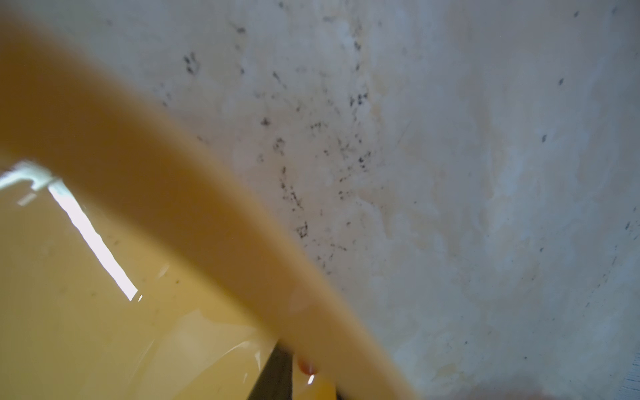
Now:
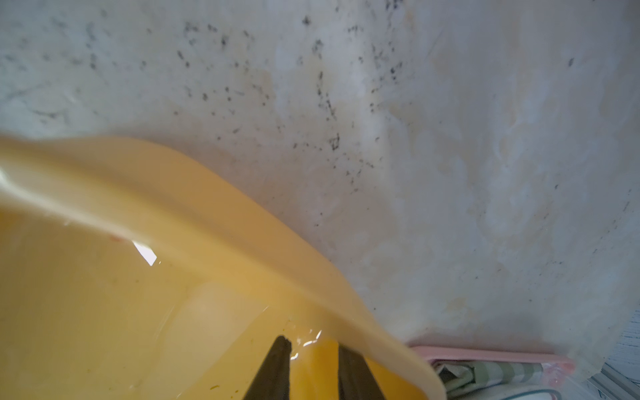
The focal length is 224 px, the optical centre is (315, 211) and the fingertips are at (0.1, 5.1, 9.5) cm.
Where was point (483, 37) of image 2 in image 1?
[453, 122]
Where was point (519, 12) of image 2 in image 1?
[488, 97]
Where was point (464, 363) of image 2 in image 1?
out of view
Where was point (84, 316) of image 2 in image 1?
out of view
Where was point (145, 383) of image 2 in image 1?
out of view
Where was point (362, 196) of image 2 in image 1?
[336, 278]
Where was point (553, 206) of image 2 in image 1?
[540, 267]
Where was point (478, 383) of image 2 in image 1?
out of view
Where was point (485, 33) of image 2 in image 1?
[456, 118]
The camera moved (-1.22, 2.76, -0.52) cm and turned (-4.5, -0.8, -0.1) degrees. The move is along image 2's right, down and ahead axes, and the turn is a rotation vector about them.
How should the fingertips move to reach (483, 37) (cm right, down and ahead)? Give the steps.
Match in image 1: (453, 122)
Lens distortion: small
With the camera's turn undone = (453, 122) rotated by (4.5, 0.8, 0.1) degrees = (463, 100)
Disparity in y = 100 - 37 = 63 px
Pixels from centre = 100 - 211 = -111 px
Depth = (focal length · move down - pixels from centre · move ahead) / disparity = (224 · 2.76 - (-111) · (-0.52)) / 63 = (618.24 - 57.72) / 63 = 560.52 / 63 = 8.9 cm
Right of the camera ≈ 6.7 cm
Down from the camera ≈ -6.4 cm
From the fingertips = (right, down, depth) - fingertips = (6.7, -6.4, 8.9) - (0.1, 5.1, 9.5) = (6.6, -11.5, -0.6) cm
Between the fingers? no
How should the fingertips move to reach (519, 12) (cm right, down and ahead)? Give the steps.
Match in image 1: (488, 97)
Lens distortion: small, but non-square pixels can throw off triangulation
Estimated depth ≈ 9.5 cm
Right of the camera ≈ 8.6 cm
Down from the camera ≈ -7.9 cm
From the fingertips = (right, down, depth) - fingertips = (8.6, -7.9, 9.5) - (0.1, 5.1, 9.5) = (8.5, -13.0, 0.0) cm
Between the fingers? no
